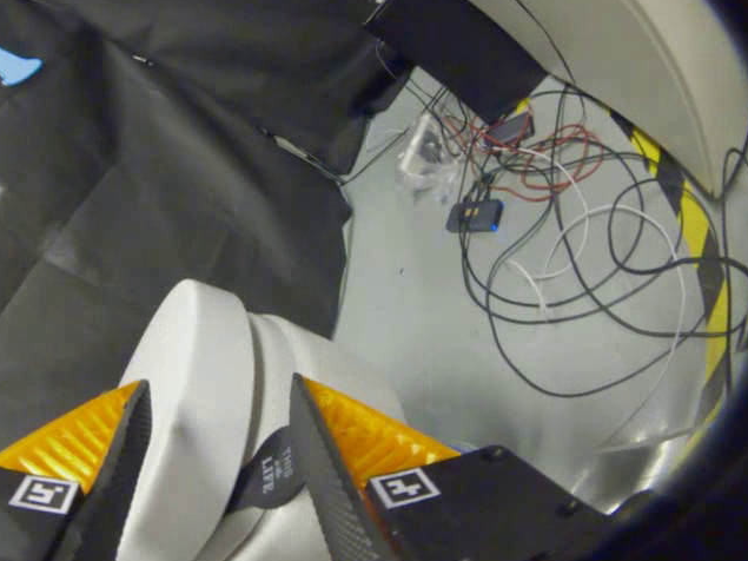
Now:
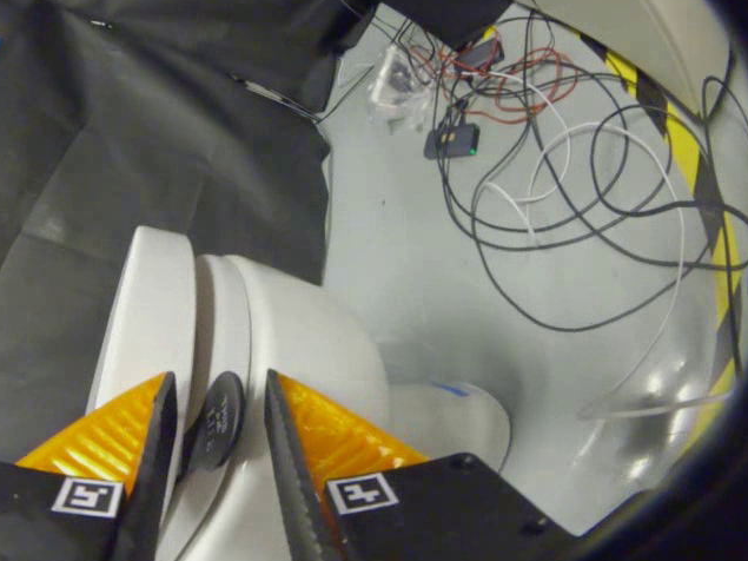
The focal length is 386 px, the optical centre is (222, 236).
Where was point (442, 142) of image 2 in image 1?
[465, 216]
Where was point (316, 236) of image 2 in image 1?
[330, 299]
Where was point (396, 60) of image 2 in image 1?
[428, 130]
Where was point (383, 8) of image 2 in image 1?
[419, 73]
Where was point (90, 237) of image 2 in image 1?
[107, 273]
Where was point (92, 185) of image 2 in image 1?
[116, 222]
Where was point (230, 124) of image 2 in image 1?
[258, 176]
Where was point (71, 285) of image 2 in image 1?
[82, 319]
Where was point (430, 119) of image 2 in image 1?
[456, 192]
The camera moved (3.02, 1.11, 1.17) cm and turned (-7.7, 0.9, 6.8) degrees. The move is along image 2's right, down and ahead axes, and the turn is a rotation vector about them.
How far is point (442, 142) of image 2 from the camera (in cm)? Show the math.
In image 1: (465, 216)
Lens distortion: too large to triangulate
Depth ≈ 54.1 cm
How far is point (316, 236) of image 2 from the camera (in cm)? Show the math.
In image 1: (330, 299)
Lens distortion: too large to triangulate
Depth ≈ 91.0 cm
